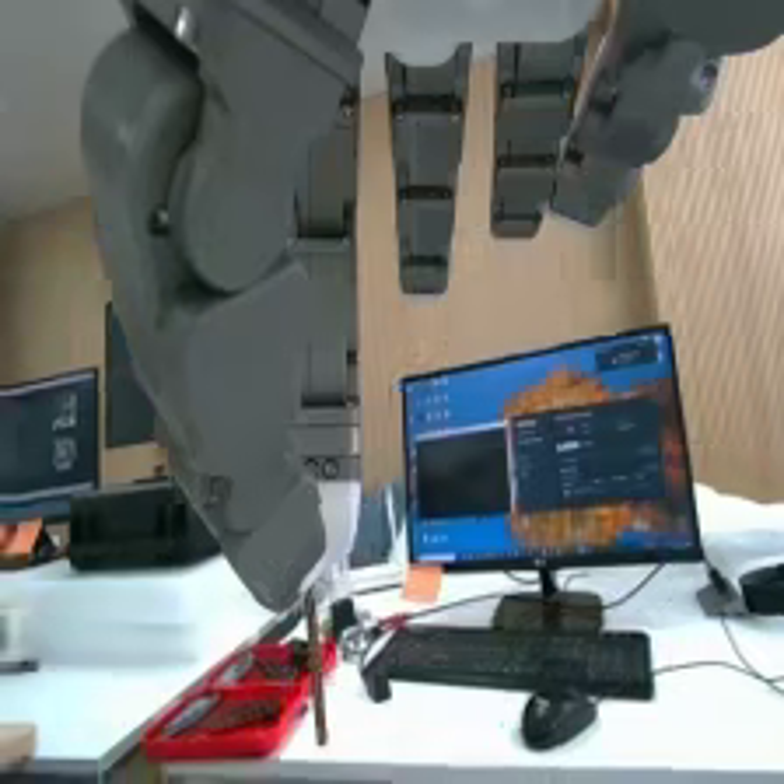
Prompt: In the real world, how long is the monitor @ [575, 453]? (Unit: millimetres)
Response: ~522 millimetres.

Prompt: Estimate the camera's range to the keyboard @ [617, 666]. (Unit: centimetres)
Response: ~68.5 centimetres.

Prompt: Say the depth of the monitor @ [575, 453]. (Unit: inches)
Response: ~35.8 inches.

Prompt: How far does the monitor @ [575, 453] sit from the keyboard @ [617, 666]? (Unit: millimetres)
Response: ~307 millimetres.

